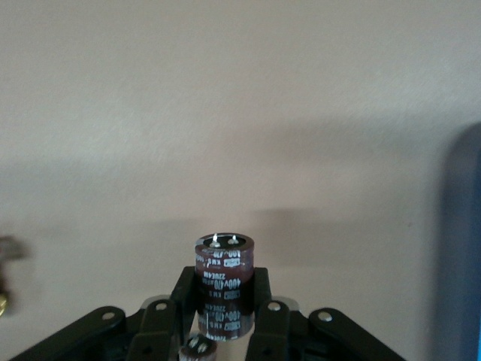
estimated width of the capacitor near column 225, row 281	27 millimeters
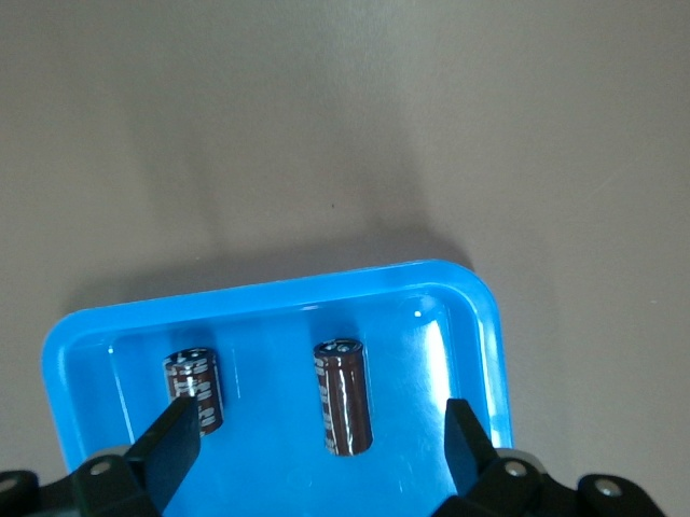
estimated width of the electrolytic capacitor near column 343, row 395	27 millimeters
